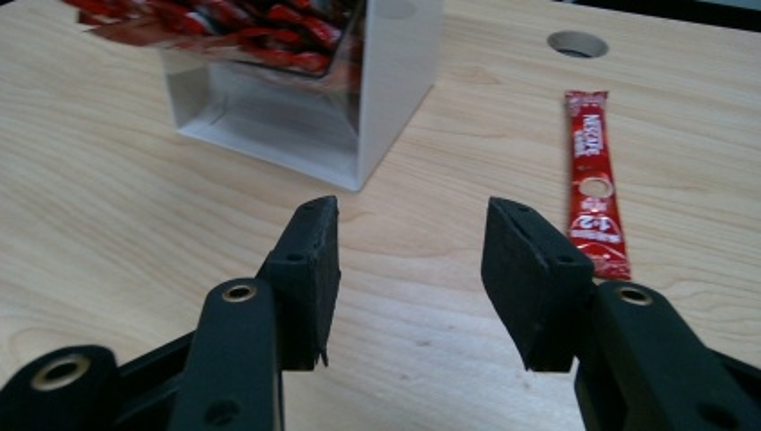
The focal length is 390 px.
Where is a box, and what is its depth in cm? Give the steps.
Pixel: (320, 124)
Edge pixels: (193, 137), (433, 77)
Span in the image = √((433 - 193)² + (137 - 77)²) = 247 px
Actual span ≈ 16.8 cm
Distance from the camera = focal length × actual span / span in the image = 390 × 16.8 / 247 = 26.5 cm
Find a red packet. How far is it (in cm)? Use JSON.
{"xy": [594, 230], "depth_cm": 18.7}
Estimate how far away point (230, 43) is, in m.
0.148
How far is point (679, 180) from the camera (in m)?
0.222
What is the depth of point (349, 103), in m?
0.191
